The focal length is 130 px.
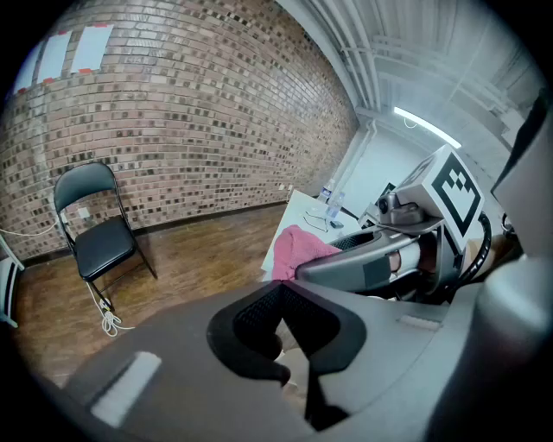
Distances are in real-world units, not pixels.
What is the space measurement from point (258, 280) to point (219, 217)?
0.947 m

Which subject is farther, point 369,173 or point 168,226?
point 369,173

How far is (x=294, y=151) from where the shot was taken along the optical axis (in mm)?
1839

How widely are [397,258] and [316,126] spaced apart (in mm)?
2301

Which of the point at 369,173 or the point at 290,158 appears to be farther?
the point at 369,173

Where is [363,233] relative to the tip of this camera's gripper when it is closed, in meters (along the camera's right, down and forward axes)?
(0.101, -0.030, 0.042)

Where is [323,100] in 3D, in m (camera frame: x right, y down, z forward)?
(0.659, -1.710, 1.504)

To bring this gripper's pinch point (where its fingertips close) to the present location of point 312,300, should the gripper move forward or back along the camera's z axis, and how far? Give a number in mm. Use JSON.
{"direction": "back", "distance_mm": 39}

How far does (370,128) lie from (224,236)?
3.889m

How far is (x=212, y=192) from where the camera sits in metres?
1.316

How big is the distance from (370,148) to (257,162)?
3.122 m

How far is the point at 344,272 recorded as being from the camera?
97 mm

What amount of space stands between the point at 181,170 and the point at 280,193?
1.581 m

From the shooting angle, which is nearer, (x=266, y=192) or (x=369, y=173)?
(x=266, y=192)

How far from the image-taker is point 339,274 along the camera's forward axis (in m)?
0.098

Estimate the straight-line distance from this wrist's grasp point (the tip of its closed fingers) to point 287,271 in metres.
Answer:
0.008

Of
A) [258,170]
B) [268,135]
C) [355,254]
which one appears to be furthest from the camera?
[258,170]

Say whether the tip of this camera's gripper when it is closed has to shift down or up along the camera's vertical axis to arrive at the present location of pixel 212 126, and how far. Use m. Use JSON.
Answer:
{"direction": "up", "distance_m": 0.808}

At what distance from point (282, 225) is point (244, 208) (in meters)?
1.365

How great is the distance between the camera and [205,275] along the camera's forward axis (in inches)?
37.59

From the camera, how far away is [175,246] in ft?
3.385

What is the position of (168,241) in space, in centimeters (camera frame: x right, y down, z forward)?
(-107.1, 24.7, 103.0)

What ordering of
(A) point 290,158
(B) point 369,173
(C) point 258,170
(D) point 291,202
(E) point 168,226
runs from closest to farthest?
(D) point 291,202
(E) point 168,226
(C) point 258,170
(A) point 290,158
(B) point 369,173

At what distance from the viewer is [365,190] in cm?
314.0

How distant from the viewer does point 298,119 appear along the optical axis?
1482 mm

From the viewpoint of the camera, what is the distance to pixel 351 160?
3170mm

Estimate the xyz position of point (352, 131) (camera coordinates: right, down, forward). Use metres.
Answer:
(1.923, -2.198, 2.792)
